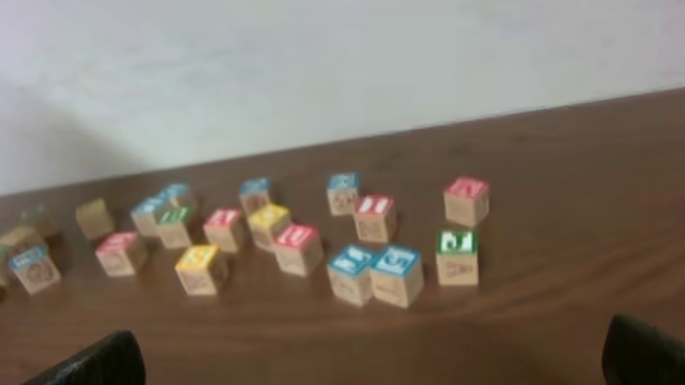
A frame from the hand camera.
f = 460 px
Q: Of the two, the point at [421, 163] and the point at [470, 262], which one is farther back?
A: The point at [421, 163]
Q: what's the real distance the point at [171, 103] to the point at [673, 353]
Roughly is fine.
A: 625 mm
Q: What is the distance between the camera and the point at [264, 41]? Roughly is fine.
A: 568 mm
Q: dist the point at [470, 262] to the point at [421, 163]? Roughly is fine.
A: 212 mm
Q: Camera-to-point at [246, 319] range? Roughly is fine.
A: 358 mm
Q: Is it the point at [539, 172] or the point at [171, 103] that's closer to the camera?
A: The point at [539, 172]
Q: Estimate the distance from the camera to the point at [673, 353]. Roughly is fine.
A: 73 mm
